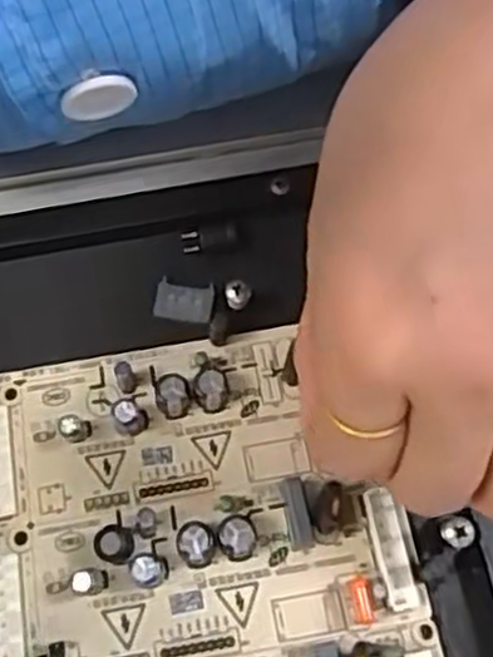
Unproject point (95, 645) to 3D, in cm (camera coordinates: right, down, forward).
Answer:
(-4.1, 8.4, 23.9)

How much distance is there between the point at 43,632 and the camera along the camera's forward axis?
0.239m

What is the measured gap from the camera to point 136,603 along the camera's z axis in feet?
0.798

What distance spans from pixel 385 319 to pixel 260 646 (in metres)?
0.115

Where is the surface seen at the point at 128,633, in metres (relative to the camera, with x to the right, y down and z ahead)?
(-0.032, 0.082, 0.240)

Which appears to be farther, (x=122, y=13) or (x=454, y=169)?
(x=122, y=13)

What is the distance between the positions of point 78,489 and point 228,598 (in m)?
0.052

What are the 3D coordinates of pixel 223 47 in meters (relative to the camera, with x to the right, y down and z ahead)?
(-0.006, -0.073, 0.217)

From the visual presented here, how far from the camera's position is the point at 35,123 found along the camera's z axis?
227 mm

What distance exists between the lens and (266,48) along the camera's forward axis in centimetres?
22.5

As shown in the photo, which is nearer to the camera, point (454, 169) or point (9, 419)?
point (454, 169)

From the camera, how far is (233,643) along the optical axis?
0.240 m

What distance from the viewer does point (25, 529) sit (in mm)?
249

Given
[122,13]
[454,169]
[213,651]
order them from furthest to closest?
1. [213,651]
2. [122,13]
3. [454,169]

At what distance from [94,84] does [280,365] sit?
0.103m

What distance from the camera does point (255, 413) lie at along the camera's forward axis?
262mm

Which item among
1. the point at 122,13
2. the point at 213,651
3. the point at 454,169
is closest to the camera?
the point at 454,169

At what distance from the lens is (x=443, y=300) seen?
16.7cm

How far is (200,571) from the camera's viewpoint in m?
0.246

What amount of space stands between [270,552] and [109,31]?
14.7 centimetres

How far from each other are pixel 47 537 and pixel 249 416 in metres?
0.067
